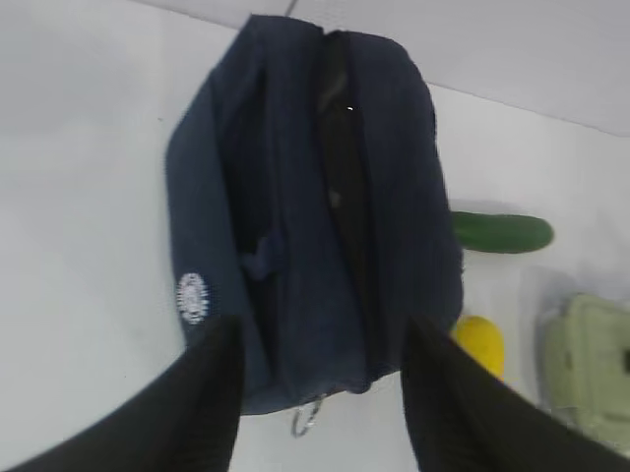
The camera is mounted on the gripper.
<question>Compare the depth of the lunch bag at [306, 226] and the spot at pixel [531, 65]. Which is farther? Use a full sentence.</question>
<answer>Of the pair the lunch bag at [306, 226] and the spot at pixel [531, 65], the one farther out is the spot at pixel [531, 65].</answer>
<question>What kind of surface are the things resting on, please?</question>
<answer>A plain, white surface</answer>
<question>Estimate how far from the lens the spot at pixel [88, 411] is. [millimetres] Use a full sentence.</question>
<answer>The photo places the spot at pixel [88, 411] at a depth of 296 mm.</answer>
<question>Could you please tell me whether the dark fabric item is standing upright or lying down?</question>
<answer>It is lying down.</answer>
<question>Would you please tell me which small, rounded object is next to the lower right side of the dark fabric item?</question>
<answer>A yellow object</answer>
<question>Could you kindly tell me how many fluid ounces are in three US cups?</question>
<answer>24 fluid ounces</answer>
